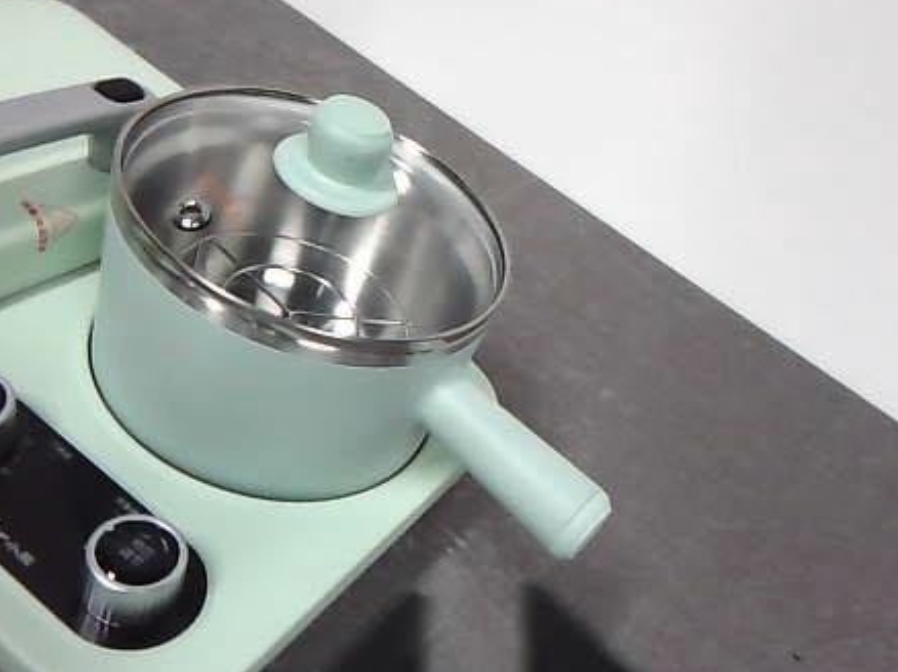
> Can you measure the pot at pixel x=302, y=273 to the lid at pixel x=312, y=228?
0.020 meters
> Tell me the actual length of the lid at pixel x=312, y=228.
0.153 meters
